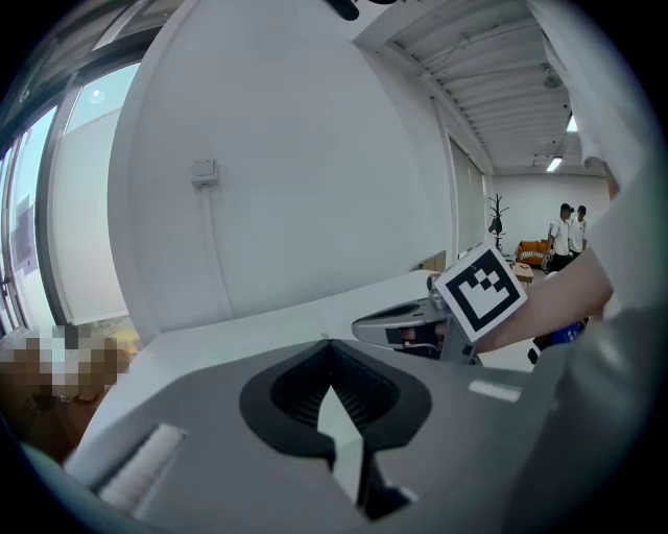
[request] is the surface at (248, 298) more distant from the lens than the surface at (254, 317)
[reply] yes
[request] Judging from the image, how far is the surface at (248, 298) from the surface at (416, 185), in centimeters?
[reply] 117.8 cm
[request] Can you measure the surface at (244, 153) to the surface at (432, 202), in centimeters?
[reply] 126.9 cm
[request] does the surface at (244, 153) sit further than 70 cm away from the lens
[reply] no
